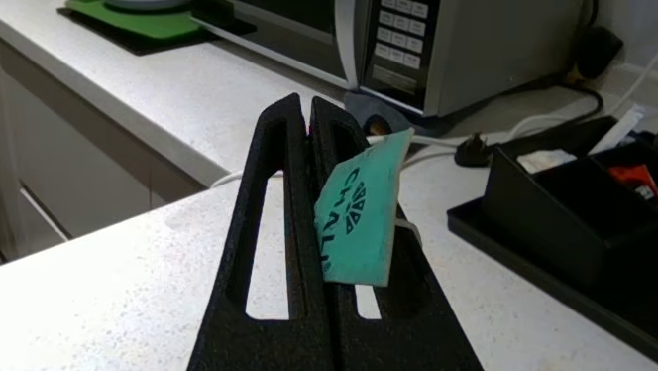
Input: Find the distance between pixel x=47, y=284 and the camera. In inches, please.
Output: 19.7 inches.
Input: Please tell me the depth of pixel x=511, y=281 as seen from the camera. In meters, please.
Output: 0.571 meters.
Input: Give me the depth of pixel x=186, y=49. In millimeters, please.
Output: 995 millimeters.
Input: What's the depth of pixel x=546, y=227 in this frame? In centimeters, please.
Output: 55.0 centimeters.
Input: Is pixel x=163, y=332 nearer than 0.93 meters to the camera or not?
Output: Yes.
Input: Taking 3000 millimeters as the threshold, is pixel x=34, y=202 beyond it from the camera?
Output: No.
